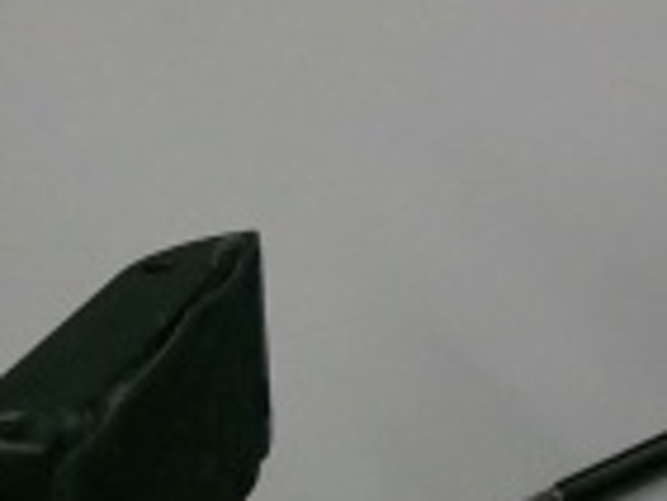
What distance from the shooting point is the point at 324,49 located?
0.248 meters

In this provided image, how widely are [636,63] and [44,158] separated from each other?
133 millimetres

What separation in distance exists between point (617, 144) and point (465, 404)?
6.6 cm

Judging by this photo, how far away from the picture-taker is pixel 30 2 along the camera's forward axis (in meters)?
0.291

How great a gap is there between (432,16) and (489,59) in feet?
0.076

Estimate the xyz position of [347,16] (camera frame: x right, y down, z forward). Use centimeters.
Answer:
(0.4, -5.7, 25.4)

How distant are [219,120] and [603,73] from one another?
0.086m

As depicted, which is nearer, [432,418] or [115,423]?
[115,423]

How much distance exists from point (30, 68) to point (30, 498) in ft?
0.713

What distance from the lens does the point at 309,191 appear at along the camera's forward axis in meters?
0.217

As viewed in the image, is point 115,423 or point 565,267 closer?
point 115,423

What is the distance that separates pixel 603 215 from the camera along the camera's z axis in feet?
0.632

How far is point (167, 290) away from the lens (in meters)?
0.088

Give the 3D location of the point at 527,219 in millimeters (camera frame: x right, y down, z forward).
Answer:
(38, -6, 196)

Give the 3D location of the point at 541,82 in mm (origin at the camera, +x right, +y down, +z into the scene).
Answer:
(46, -37, 221)

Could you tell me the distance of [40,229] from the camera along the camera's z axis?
23.1 cm

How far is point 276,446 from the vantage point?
179 mm

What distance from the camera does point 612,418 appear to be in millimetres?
164

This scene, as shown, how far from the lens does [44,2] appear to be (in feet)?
0.949

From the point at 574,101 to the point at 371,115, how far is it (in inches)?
1.76
